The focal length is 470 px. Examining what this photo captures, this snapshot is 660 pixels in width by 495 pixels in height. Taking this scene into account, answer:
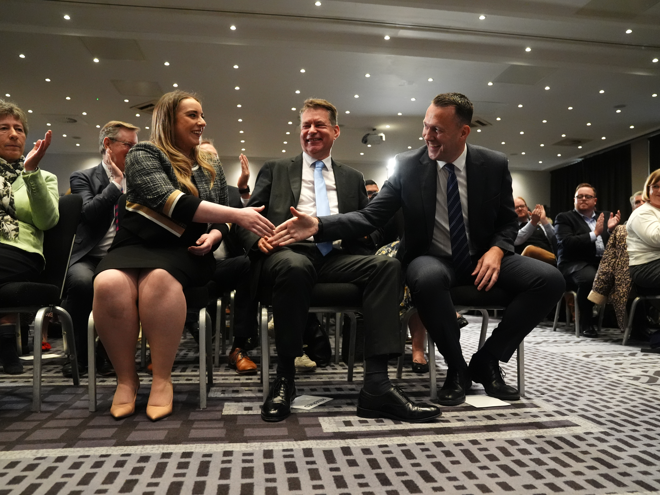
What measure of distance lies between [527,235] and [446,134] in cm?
294

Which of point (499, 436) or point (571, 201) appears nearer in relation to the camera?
point (499, 436)

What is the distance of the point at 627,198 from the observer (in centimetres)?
1187

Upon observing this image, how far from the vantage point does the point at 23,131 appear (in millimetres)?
2113

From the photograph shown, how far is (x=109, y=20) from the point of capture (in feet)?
20.1

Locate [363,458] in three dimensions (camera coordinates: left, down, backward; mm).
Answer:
(-90, 564, -1260)

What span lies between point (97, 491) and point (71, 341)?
1078mm

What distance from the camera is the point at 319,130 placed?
218cm

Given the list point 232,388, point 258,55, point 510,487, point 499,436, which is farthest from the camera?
point 258,55

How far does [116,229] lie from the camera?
8.45 ft

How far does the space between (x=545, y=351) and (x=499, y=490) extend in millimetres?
2255

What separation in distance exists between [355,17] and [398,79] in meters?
2.02

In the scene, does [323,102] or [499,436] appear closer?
[499,436]

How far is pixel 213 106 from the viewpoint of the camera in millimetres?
9318

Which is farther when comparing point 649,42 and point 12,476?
point 649,42

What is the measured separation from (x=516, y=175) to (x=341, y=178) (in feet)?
46.6

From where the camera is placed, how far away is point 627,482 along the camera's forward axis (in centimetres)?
111

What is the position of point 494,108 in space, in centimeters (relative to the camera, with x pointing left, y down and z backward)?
(-325, -275, -922)

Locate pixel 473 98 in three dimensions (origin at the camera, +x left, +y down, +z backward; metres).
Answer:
(-2.71, -2.79, -8.79)

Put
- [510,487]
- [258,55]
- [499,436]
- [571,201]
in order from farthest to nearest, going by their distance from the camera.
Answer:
[571,201] > [258,55] > [499,436] > [510,487]

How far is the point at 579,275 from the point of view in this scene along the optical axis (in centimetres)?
390

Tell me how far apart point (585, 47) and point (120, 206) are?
7.24 metres

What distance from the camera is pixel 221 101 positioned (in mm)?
8982
